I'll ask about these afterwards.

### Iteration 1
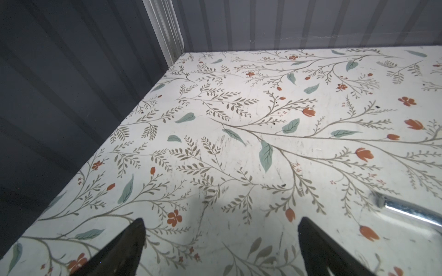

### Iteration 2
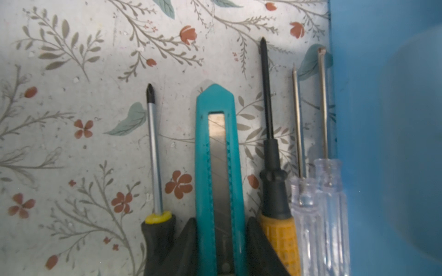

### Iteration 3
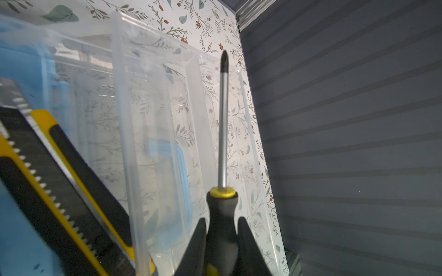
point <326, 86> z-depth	386 millimeters.
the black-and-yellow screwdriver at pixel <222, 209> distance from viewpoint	80 millimeters.
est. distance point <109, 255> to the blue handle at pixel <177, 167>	145 millimeters.
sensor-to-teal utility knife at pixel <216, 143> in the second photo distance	93 millimeters.
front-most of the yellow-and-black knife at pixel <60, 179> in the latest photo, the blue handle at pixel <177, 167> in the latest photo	The yellow-and-black knife.
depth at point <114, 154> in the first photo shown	215 millimeters.
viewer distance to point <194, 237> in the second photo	82 millimeters.
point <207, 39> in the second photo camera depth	106 millimeters.
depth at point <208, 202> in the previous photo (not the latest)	87 millimeters.
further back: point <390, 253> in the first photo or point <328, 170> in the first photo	Point <328, 170> in the first photo.
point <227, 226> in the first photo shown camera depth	139 millimeters.
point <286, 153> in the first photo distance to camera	175 millimeters.
